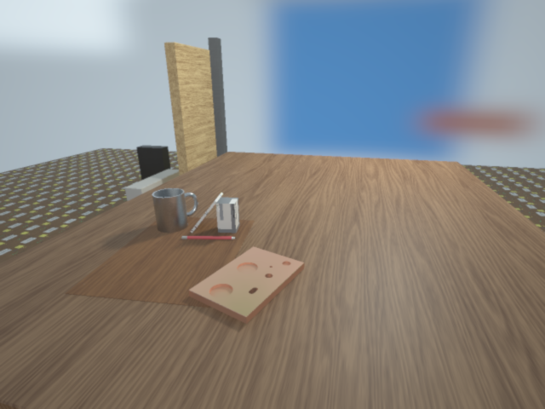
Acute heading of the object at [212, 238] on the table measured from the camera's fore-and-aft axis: 87°
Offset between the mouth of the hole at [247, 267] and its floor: 0.2 inches
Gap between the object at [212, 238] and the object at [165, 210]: 1.7 inches
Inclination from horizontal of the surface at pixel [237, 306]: 1°
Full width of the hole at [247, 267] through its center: 1.5 inches
